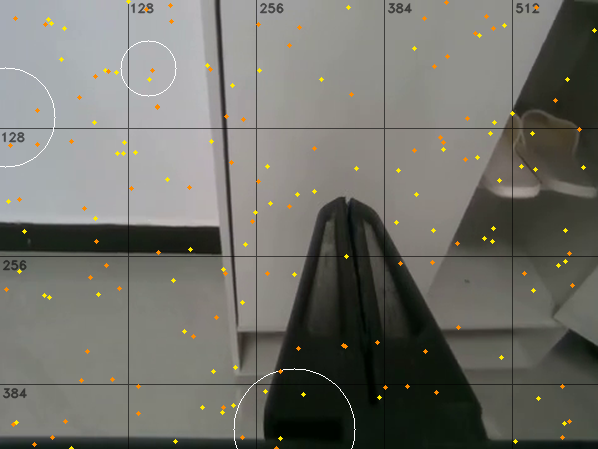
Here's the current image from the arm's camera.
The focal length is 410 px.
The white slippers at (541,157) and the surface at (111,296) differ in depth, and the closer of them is the white slippers at (541,157).
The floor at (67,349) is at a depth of 0.683 m.
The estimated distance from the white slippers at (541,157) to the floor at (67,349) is 0.781 m.
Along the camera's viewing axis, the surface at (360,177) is 0.386 m out.
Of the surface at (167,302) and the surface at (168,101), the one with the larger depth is the surface at (167,302).
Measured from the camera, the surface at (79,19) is 0.548 m away.
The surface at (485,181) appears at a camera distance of 0.481 m.
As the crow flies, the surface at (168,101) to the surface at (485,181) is 0.467 m.
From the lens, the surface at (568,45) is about 0.596 m away.
